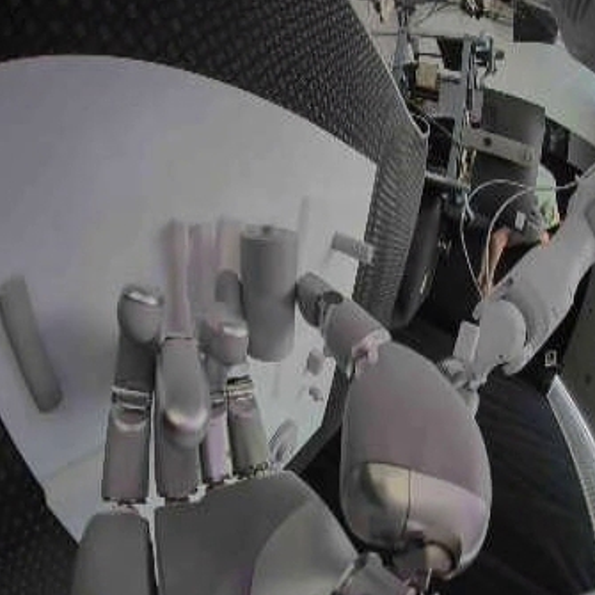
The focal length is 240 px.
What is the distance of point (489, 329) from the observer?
0.313 metres

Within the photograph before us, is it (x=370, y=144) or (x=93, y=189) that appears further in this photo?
(x=370, y=144)

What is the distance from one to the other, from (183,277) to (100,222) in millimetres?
55

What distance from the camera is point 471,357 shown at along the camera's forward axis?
322 millimetres

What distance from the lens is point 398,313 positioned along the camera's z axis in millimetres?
1331

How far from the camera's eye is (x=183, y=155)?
111 mm

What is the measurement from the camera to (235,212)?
14.9 cm

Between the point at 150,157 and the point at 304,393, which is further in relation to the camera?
the point at 304,393

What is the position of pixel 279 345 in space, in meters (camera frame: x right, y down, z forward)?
(-0.010, 0.022, 0.138)

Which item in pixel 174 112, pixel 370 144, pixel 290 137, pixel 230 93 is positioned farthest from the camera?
pixel 370 144

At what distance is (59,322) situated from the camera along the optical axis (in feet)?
0.252

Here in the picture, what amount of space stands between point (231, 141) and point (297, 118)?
0.065 metres

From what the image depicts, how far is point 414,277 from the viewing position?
1.309 metres

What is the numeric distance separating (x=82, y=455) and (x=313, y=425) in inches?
14.46

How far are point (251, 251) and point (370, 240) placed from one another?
28.5 centimetres

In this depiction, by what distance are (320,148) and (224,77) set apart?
0.102 metres

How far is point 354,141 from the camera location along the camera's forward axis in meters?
0.251

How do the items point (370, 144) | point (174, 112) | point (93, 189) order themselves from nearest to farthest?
point (93, 189), point (174, 112), point (370, 144)

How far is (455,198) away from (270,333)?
1.323 m

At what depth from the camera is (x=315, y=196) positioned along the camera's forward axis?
8.32 inches

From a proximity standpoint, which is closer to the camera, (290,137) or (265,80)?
(265,80)

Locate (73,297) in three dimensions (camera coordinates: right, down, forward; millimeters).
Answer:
(-104, -4, 81)

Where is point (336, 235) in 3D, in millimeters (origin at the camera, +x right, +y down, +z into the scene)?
(41, -52, 245)
